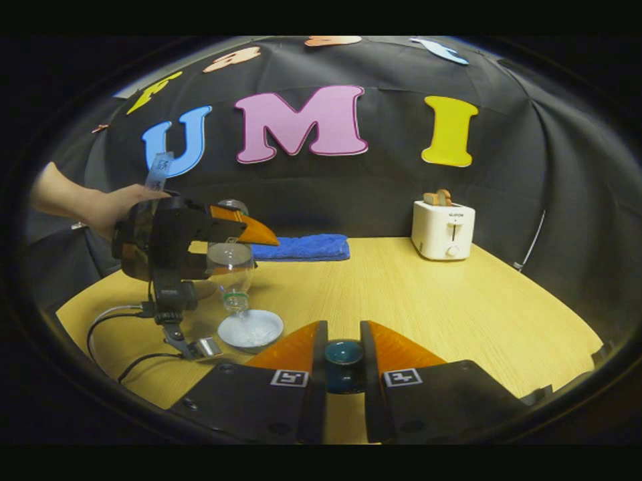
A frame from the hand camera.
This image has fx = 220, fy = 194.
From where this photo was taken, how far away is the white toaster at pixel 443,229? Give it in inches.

about 17.8 inches

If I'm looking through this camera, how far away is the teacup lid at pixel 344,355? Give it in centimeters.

about 9.9 centimeters

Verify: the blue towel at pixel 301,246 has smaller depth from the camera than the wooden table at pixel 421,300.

no

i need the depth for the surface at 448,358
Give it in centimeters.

about 18.7 centimeters

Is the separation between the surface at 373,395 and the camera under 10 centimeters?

yes

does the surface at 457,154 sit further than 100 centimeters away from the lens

no

